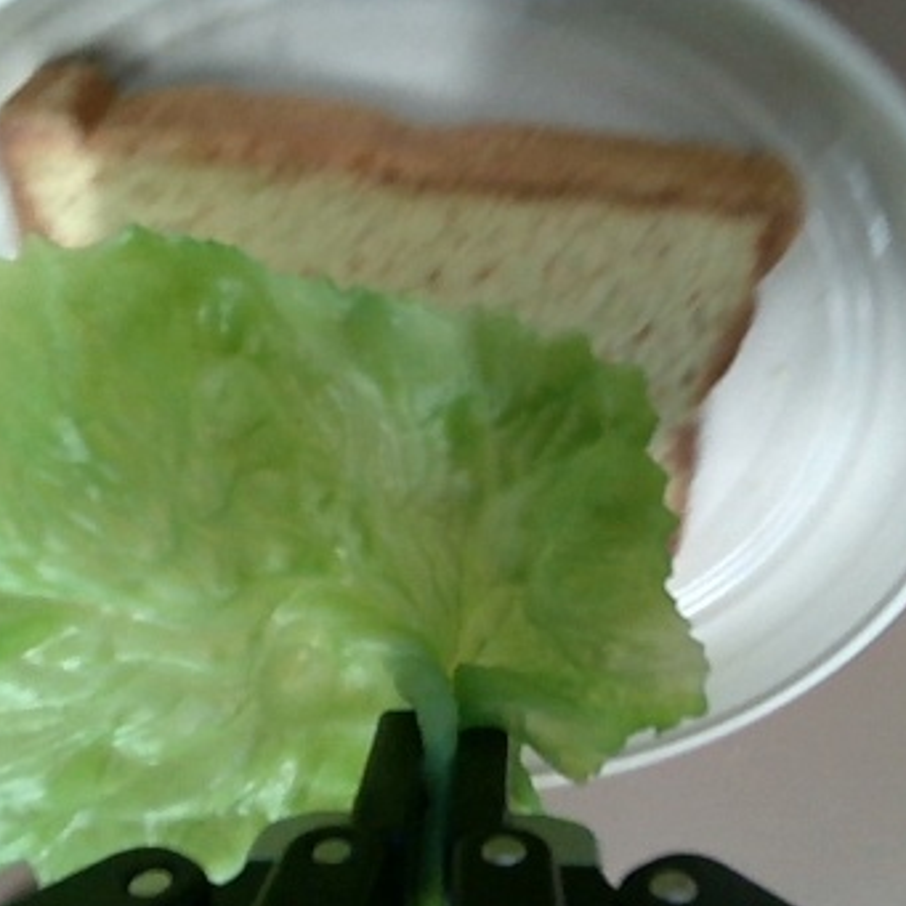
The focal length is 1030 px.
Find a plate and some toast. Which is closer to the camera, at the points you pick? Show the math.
Plate: at (854, 450), depth ~ 19.0 cm
Toast: at (458, 221), depth ~ 15.3 cm
Comparison: 15.3 < 19.0
Closer: toast
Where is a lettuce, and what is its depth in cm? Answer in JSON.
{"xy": [274, 532], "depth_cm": 13.4}
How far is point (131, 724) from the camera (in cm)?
13.9
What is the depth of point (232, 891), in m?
0.117
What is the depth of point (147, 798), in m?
0.140
